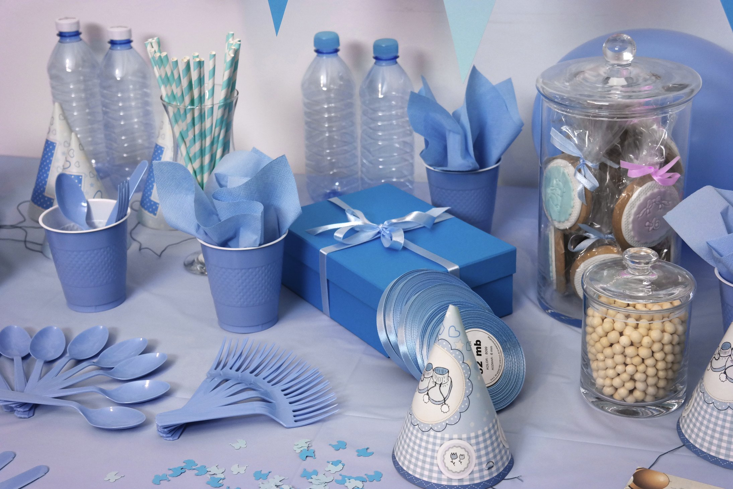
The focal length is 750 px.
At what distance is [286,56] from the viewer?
139 centimetres

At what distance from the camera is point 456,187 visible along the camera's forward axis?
112 centimetres

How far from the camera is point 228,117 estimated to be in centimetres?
105

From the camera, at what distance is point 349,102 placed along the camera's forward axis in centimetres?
136

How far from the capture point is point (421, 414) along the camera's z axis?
664mm

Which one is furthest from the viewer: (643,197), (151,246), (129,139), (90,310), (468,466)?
(129,139)

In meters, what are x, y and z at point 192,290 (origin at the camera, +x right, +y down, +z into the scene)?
(-0.25, 0.07, 1.06)

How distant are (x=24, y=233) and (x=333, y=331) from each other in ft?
1.93

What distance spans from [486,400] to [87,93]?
1.08 meters

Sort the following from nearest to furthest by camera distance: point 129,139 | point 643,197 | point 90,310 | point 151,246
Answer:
point 643,197 → point 90,310 → point 151,246 → point 129,139

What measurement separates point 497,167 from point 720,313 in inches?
14.6

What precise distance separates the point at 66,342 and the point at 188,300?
0.57 feet

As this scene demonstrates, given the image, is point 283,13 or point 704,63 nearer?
point 704,63

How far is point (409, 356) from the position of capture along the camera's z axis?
0.78 m

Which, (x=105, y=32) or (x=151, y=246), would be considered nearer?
(x=151, y=246)

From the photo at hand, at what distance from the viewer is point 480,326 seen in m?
0.78

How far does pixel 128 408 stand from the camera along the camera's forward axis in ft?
2.59

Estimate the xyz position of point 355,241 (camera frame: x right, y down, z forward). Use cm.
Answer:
(-1, 0, 98)

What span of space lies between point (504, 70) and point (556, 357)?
23.4 inches

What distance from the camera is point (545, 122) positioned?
37.4 inches

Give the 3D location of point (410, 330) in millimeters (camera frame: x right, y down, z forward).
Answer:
(46, 90, 783)

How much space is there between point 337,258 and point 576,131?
33cm

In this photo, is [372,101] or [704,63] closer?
[704,63]
